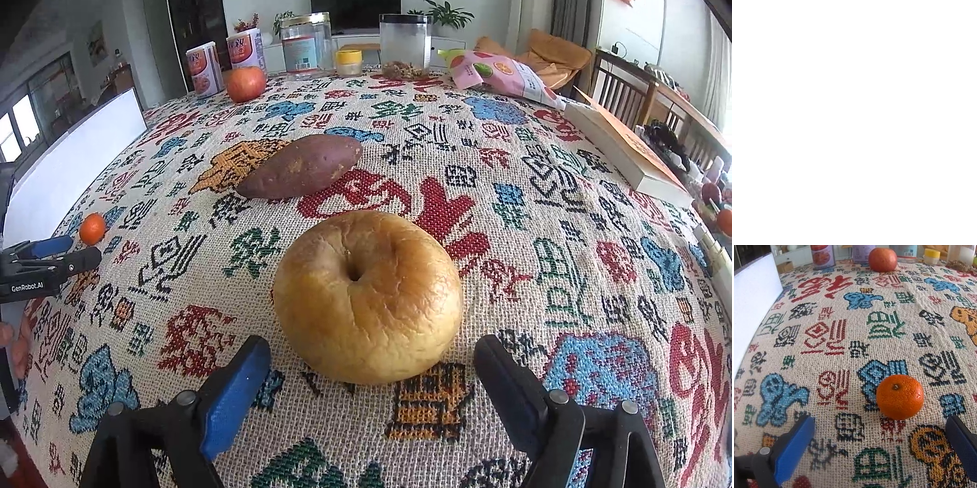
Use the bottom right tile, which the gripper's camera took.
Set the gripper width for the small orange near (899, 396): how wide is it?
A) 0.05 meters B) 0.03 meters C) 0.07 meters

B

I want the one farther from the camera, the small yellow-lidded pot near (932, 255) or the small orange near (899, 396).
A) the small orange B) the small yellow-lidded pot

B

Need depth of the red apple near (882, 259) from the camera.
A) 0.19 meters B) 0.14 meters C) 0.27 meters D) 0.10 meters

C

